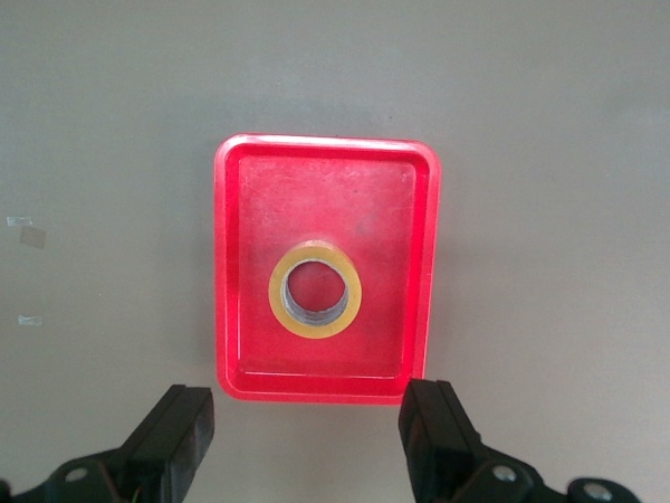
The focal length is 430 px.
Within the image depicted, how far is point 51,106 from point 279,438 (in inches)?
20.26

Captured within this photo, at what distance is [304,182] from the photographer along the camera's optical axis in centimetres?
53.4

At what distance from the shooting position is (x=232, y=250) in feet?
1.765

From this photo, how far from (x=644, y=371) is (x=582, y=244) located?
20.5 cm

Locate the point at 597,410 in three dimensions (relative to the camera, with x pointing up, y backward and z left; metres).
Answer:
(-0.221, -0.590, -0.365)

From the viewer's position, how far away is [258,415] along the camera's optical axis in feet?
1.937

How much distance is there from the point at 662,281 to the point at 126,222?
696 mm

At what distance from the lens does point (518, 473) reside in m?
0.117

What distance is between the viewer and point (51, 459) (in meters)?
0.602

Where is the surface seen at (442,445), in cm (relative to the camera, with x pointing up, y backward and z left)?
(-6.5, -14.3, -3.6)

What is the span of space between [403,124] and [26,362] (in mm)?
586

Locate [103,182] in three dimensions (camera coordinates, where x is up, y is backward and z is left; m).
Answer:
(0.085, -0.535, 0.288)

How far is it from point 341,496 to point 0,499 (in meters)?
0.591

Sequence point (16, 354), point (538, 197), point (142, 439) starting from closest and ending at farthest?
point (142, 439) < point (538, 197) < point (16, 354)

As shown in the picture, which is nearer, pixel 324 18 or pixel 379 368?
pixel 324 18

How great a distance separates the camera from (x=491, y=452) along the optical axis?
0.136 metres

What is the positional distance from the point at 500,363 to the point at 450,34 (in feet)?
1.386

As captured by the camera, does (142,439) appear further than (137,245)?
No

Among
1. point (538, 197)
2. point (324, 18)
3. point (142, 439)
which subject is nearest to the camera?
point (142, 439)

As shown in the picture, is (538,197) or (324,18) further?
(538,197)

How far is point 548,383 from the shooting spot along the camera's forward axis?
0.583 meters

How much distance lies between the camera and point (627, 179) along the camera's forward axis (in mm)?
535

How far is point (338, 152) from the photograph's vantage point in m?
0.515
